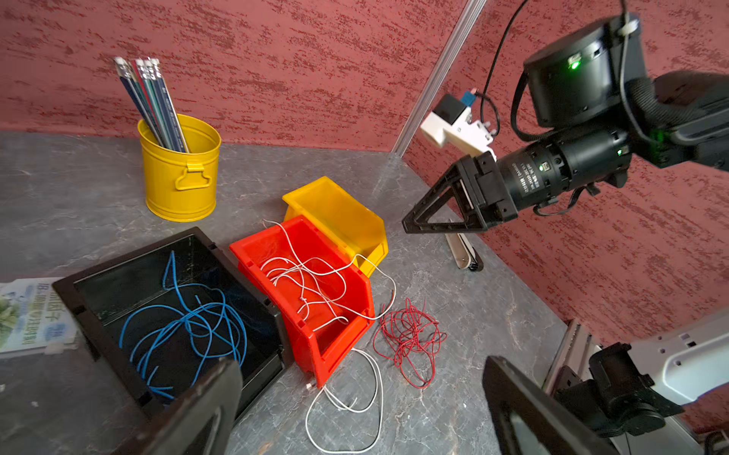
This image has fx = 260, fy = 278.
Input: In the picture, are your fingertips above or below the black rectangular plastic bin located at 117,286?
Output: The fingertips appear below the black rectangular plastic bin located at 117,286 in the picture.
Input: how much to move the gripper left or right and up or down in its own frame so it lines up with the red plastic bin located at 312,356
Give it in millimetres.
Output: To center the red plastic bin located at 312,356 on the tool axis, the gripper moves 52 mm left and 151 mm down.
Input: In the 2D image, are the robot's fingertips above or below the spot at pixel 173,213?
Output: The robot's fingertips appear below the spot at pixel 173,213 in the 2D image.
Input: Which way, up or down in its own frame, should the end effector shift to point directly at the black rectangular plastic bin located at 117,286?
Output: To aim directly at the black rectangular plastic bin located at 117,286, the end effector must shift, in its own frame, down.
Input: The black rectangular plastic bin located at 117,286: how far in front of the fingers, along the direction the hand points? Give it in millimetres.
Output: The black rectangular plastic bin located at 117,286: 136 mm.
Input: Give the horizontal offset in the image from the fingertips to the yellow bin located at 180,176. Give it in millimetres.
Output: Roughly 238 mm left for the yellow bin located at 180,176.
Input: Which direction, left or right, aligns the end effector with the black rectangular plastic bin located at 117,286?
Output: I'm going with left.
